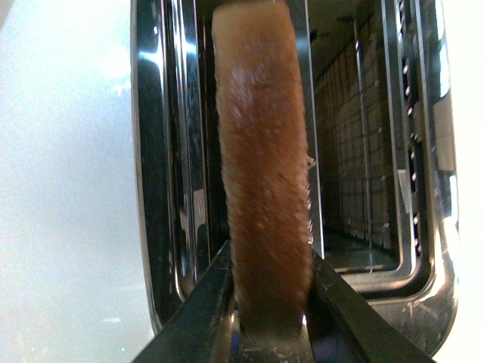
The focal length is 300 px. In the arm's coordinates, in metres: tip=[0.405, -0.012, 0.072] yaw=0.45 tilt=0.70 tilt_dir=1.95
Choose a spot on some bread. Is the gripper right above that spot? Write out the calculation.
Bread: at (261, 167)
Where the gripper would land: (265, 252)
Offset right in the image ≈ -0.007 m
Offset up in the image ≈ 0.021 m
Image right, in the arm's axes = (cos(yaw), sin(yaw)) = (cos(0.45), sin(0.45)) = (0.900, 0.435)
Image up, in the arm's axes = (-sin(yaw), cos(yaw)) = (-0.435, 0.900)
Move = offset right × image right + offset up × image up = -0.007 × (0.900, 0.435) + 0.021 × (-0.435, 0.900) = (-0.015, 0.016) m
New position = tip + move = (0.405, -0.012) + (-0.015, 0.016) = (0.390, 0.004) m
Length of the move = √((-0.015)² + 0.016²) = 0.022 m
Lined up (within 0.02 m)? 0.022 ≥ 0.02, so no
